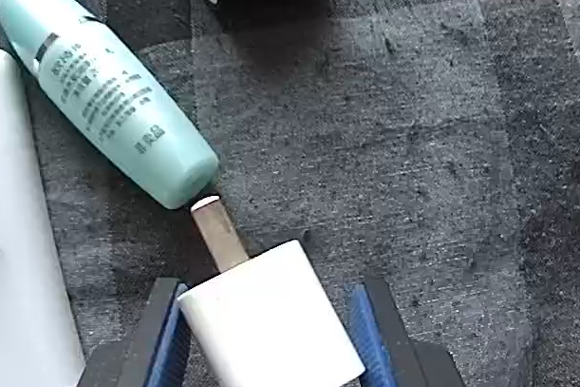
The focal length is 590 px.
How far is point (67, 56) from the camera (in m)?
0.15
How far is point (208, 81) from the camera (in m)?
0.17
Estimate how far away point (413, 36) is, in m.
0.17
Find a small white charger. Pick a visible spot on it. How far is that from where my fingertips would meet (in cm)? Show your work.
Where the fingertips would meet: pixel (277, 306), depth ≈ 12.9 cm
Small white charger: pixel (274, 346), depth ≈ 10.1 cm
Ahead = object depth - fingertip depth = 10.1 - 12.9 = -2.8 cm
Right of the fingertips ≈ -0.1 cm
Down from the fingertips ≈ 0.0 cm
Total distance = sqrt(ahead^2 + right^2 + down^2) = sqrt((-2.8)^2 + (-0.1)^2 + 0.0^2) = 2.8 cm
